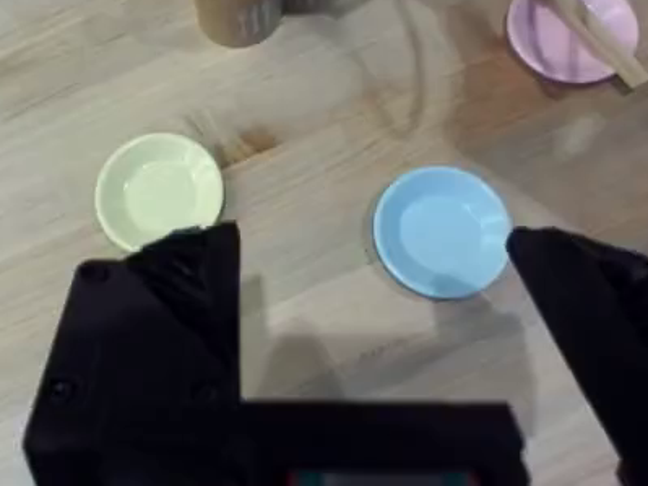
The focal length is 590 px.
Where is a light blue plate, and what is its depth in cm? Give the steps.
Pixel: (439, 233)
Endpoints: (431, 298), (449, 166)
Apparent size = sqrt((449 - 431)**2 + (298 - 166)**2) = 133 px
True size ~ 8.0 cm
Depth = focal length * true size / apparent size = 590 * 8.0 / 133 = 35.5 cm
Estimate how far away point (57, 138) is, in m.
0.390
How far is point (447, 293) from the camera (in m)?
0.336
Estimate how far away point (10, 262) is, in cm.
36.9
